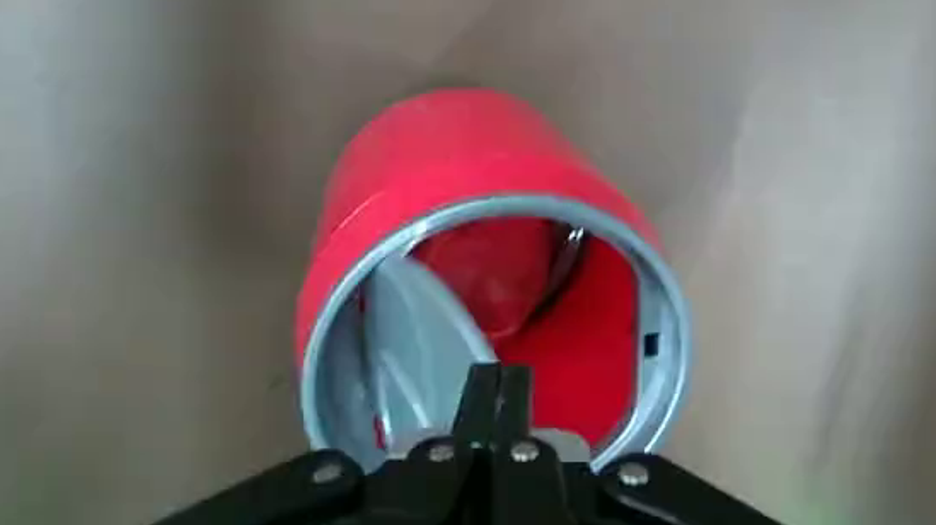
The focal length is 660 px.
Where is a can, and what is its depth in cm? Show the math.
Pixel: (454, 159)
Endpoints: (305, 279), (673, 276)
Apparent size = √((673 − 305)² + (279 − 276)²) = 368 px
True size ≈ 15.4 cm
Distance = focal length × true size / apparent size = 660 × 15.4 / 368 = 27.6 cm
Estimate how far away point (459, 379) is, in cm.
21.8
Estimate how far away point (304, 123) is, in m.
0.431
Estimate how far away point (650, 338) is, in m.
0.296
